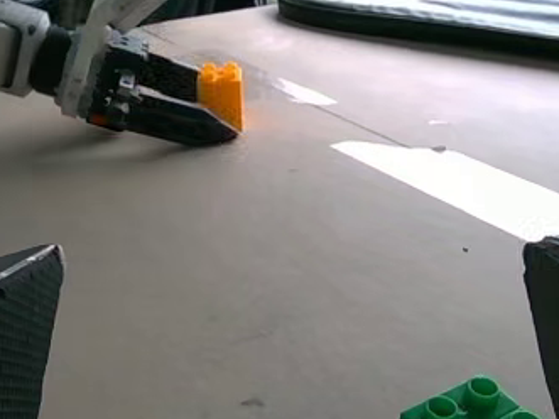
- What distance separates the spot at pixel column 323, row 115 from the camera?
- About 20.0 in
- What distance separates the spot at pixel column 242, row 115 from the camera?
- About 19.1 in
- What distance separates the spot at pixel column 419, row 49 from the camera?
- About 26.4 in
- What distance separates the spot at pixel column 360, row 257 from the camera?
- About 13.1 in
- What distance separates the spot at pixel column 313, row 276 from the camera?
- About 12.5 in
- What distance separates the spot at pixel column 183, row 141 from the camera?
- About 17.9 in
